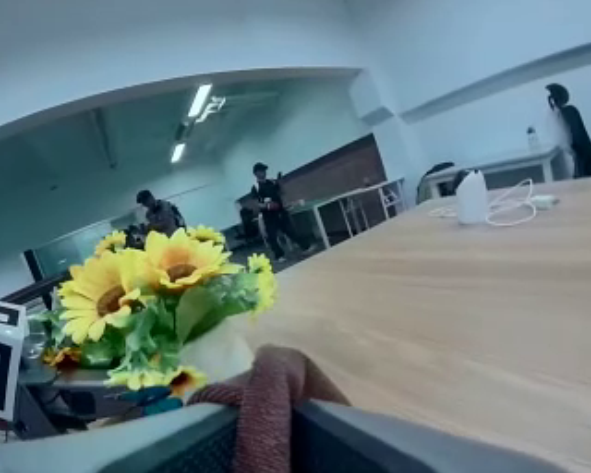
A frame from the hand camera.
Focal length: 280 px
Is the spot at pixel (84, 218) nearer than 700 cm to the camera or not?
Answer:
yes
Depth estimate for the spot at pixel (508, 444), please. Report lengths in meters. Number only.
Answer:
0.112
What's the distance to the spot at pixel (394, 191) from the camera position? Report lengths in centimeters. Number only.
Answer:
345.8
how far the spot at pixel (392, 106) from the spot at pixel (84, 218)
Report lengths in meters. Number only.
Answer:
6.094
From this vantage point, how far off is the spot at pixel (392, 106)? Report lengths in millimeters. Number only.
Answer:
3134
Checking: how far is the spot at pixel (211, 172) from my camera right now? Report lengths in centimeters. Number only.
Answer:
649.1
